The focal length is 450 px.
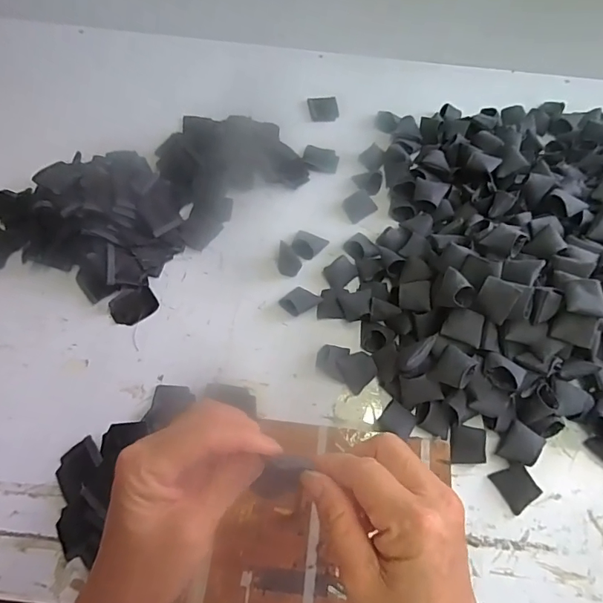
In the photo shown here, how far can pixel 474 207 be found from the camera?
0.616 metres

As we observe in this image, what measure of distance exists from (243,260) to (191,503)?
0.413 m

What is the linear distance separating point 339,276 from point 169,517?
40.6cm

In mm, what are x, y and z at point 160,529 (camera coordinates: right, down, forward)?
(-67, 109, 216)

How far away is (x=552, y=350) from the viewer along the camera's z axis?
483 millimetres

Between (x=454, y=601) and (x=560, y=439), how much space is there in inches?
14.42

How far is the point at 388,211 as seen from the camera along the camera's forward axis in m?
0.646

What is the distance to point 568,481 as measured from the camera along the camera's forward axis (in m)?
0.484

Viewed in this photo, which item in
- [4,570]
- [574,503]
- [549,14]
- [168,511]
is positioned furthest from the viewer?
[549,14]

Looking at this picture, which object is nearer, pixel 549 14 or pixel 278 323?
pixel 278 323

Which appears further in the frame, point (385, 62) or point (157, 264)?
point (385, 62)

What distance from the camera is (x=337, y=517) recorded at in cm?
22.6

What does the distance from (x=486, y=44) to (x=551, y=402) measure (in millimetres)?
704

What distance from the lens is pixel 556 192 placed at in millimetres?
586

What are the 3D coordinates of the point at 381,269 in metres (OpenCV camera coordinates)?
(0.101, -0.041, 0.578)

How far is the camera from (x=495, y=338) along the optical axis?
0.488 meters

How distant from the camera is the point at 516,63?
83.5 centimetres

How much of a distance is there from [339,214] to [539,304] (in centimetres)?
28.8

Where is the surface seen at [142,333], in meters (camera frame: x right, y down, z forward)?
(-0.190, 0.039, 0.542)

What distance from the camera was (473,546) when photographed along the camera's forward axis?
0.447 meters

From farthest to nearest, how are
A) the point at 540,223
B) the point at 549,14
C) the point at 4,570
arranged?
1. the point at 549,14
2. the point at 540,223
3. the point at 4,570

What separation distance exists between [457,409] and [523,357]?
92 mm
